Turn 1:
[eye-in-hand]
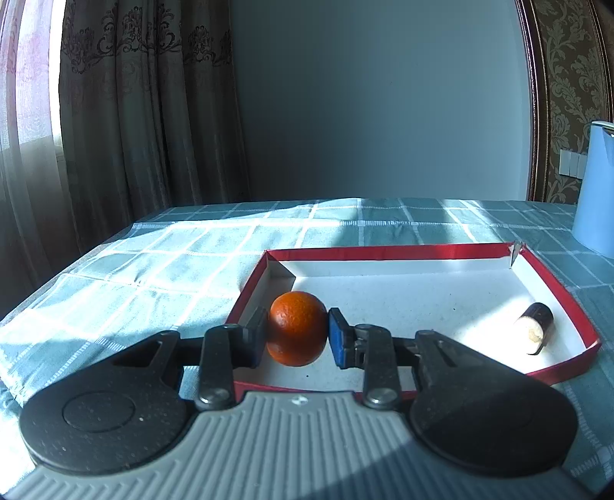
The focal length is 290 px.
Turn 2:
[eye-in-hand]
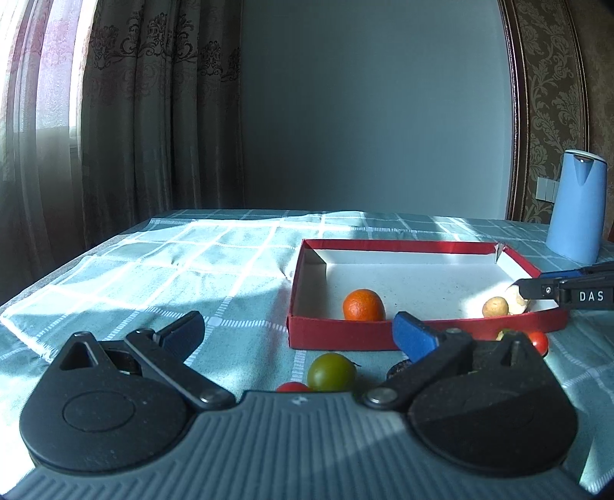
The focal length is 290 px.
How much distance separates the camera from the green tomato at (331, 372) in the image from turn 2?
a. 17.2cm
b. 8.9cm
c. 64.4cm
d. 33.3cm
a

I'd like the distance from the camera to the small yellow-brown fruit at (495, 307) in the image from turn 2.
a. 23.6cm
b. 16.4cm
a

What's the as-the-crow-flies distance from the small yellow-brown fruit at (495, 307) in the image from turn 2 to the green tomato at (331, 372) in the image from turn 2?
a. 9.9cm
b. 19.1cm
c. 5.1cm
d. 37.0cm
b

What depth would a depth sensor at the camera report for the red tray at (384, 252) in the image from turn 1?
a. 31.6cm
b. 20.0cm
a

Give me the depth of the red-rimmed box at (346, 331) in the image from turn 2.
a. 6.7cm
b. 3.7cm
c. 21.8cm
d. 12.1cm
c

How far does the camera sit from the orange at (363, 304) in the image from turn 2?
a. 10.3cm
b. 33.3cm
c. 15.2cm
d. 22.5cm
d

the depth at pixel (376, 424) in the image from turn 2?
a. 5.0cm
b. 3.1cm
a

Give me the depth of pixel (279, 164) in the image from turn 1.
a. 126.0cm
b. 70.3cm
a

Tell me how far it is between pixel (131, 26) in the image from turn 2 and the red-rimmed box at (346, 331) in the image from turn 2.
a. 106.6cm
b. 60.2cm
a

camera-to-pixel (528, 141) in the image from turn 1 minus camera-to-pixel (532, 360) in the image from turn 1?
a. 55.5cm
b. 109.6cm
a

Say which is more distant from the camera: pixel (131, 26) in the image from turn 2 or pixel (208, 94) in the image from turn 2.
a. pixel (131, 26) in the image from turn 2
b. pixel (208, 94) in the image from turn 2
b

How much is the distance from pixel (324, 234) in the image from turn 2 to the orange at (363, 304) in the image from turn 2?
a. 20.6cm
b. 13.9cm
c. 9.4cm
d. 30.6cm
d

